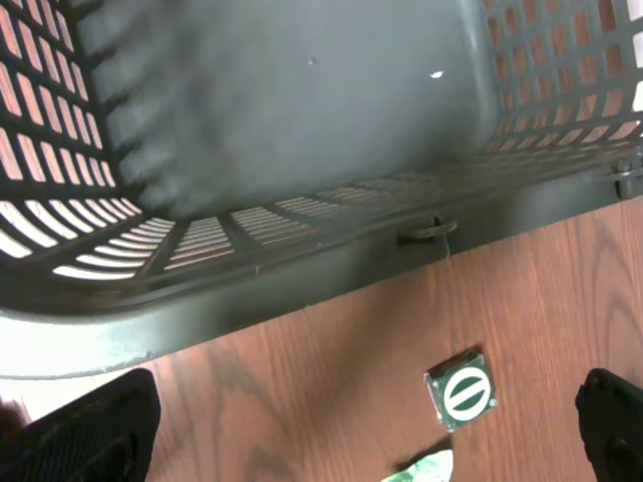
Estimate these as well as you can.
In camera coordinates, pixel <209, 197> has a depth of 14.9 inches.
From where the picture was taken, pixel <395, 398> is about 18.0 inches away.
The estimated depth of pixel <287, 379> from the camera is 16.9 inches.
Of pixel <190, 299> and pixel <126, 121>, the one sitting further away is pixel <126, 121>.
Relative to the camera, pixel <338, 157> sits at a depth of 15.9 inches.
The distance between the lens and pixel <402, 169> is 16.5 inches.
